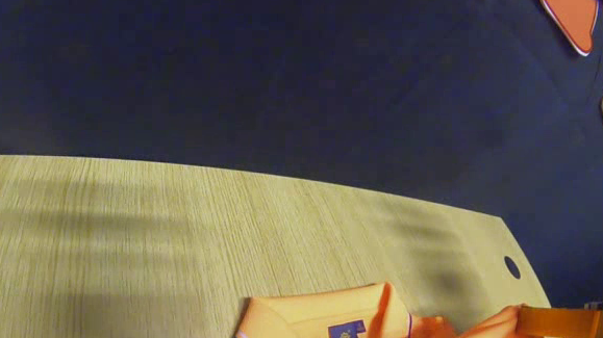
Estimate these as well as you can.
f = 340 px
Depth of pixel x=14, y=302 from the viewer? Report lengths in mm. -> About 142 millimeters.
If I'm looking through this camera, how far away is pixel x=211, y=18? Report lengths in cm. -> About 20.4 centimeters.
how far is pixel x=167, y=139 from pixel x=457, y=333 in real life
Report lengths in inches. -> About 14.9 inches.
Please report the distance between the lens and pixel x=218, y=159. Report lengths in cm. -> About 31.7 centimeters.
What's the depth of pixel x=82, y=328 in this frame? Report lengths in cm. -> About 15.4 centimeters.
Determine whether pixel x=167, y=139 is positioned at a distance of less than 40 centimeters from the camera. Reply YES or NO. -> YES.
